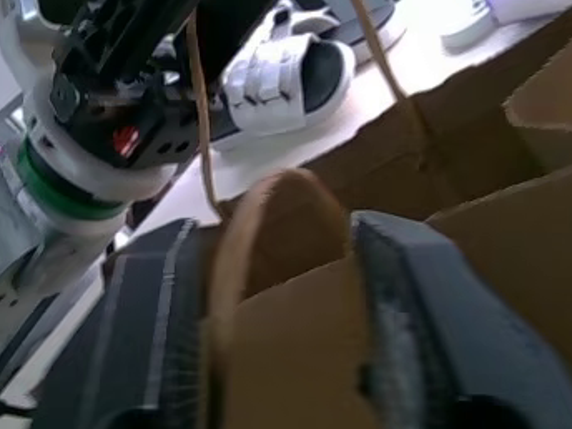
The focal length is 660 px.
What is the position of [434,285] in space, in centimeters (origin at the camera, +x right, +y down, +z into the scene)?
(1.7, 0.8, 7.7)

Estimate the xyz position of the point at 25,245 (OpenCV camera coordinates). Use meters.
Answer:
(-0.100, 0.012, 0.245)

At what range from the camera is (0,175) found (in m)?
0.25

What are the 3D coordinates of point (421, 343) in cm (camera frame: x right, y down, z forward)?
(1.4, 1.4, 7.2)

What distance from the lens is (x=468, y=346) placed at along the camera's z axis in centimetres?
6.9

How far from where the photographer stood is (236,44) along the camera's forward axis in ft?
0.75

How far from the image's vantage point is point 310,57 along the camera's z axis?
0.67 metres

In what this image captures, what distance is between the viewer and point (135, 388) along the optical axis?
0.06 m

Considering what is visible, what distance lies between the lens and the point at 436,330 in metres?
0.07

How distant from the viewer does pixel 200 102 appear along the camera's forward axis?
0.23 meters

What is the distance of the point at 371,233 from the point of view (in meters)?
0.09

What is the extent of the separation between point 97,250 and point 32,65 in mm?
79

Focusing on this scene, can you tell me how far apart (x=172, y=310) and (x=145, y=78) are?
0.16 meters

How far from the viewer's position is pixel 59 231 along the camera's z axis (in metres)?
0.24
